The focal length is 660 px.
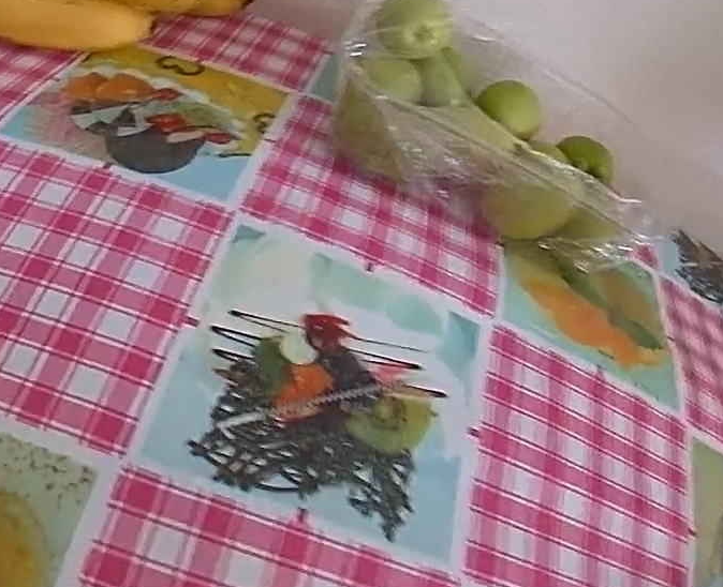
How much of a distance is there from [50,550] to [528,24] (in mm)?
401

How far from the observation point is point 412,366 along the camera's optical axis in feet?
0.880

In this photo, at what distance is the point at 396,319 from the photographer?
279mm

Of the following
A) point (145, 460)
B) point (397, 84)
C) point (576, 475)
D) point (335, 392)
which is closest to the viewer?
point (145, 460)

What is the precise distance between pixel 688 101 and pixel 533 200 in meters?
0.199

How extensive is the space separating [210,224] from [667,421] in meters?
0.242

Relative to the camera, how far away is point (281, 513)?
0.207 m

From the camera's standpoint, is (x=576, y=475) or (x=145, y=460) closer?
(x=145, y=460)

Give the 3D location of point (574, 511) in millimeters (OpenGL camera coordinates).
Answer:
(91, -86, -255)

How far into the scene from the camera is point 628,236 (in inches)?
12.36

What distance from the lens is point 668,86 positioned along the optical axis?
16.06 inches

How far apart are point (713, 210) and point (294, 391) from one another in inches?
14.87

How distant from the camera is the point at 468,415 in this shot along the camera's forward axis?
0.865ft

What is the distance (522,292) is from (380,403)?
0.111m

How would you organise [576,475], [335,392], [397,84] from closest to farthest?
[335,392] → [576,475] → [397,84]

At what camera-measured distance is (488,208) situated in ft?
1.078

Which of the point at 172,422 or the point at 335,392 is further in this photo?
the point at 335,392

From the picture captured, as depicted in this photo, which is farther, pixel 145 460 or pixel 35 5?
pixel 35 5

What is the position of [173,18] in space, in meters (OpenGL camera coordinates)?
(-0.112, 0.185, -0.390)

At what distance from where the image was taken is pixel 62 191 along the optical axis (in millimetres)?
261

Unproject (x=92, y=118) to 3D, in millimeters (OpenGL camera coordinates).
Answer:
(-124, 92, -296)

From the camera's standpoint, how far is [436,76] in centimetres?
37.6

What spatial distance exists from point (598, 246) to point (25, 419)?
0.887 feet
